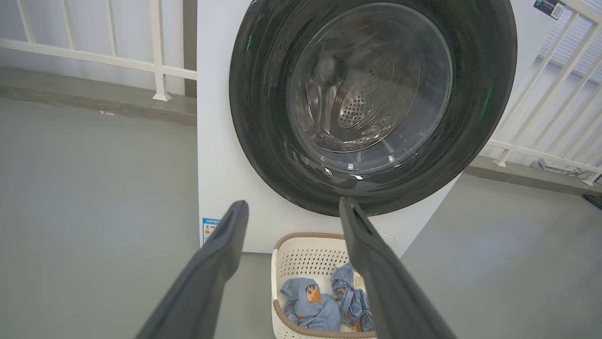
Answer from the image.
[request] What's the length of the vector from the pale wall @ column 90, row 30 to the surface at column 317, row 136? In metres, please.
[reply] The pale wall @ column 90, row 30 and the surface at column 317, row 136 are 1.195 m apart.
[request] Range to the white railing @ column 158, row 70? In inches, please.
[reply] From the viewpoint of this photo, the white railing @ column 158, row 70 is 42.2 in away.
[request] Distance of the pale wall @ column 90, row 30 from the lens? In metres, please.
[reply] The pale wall @ column 90, row 30 is at a depth of 0.961 m.
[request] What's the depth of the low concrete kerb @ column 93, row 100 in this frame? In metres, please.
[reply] The low concrete kerb @ column 93, row 100 is at a depth of 1.068 m.
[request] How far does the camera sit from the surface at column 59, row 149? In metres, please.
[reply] Looking through the camera, the surface at column 59, row 149 is about 0.793 m away.
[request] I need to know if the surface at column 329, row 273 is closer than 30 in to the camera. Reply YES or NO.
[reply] YES
